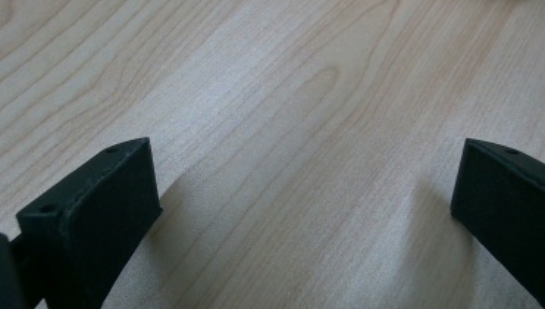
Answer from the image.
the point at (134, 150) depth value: 76 millimetres
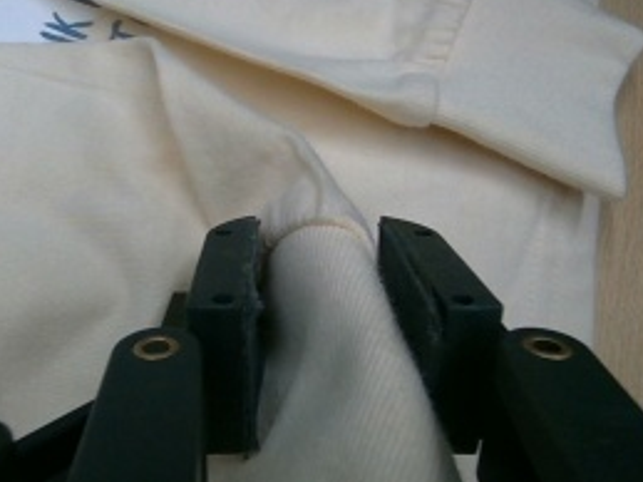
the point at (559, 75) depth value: 157 millimetres
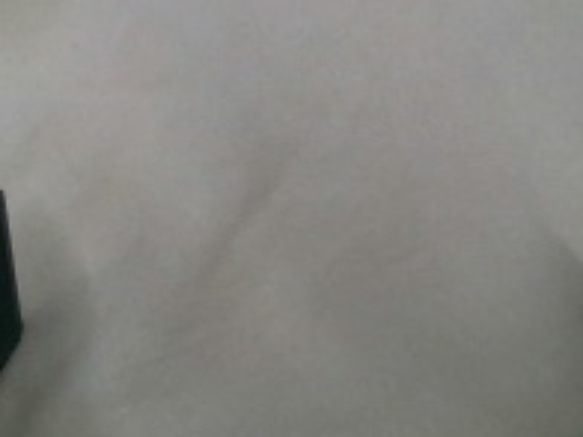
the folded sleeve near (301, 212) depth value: 96 millimetres
